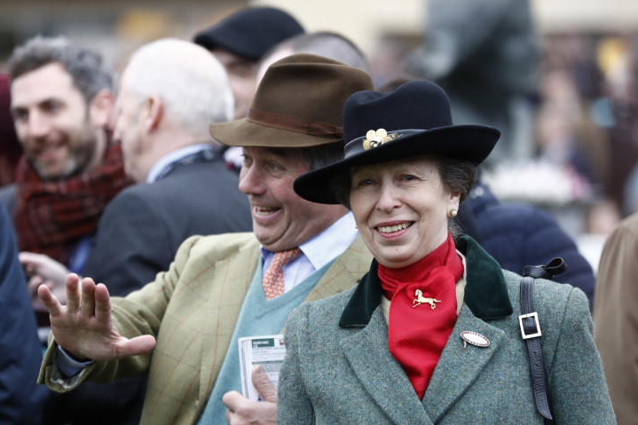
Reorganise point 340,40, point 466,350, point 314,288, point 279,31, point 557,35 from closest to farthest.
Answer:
point 466,350 → point 314,288 → point 340,40 → point 279,31 → point 557,35

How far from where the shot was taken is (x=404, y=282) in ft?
18.1

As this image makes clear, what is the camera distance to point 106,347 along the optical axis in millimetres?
6308

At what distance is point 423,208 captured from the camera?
5485 mm

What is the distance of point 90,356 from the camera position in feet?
20.7

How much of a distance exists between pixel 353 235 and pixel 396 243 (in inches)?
55.3

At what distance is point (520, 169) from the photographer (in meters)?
15.3

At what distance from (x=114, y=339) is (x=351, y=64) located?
11.2 feet

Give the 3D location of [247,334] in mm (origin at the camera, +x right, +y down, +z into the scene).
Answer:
(-246, 420, 6605)

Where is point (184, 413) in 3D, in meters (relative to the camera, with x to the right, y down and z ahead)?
(-0.47, 0.69, 6.67)

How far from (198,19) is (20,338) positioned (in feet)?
103

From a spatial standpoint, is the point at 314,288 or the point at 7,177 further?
the point at 7,177

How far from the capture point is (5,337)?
7241 millimetres

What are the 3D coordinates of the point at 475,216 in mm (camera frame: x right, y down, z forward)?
(717, 16, 8845)

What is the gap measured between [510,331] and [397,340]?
318mm

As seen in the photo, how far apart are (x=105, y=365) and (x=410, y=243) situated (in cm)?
156

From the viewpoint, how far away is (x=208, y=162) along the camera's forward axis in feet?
29.1

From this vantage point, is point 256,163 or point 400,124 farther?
point 256,163

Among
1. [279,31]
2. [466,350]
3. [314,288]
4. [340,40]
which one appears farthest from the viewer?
[279,31]

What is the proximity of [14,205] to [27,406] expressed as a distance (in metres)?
3.39

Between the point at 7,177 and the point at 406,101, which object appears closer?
the point at 406,101

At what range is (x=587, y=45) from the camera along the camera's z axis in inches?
1304

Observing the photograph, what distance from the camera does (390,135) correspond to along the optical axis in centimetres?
546
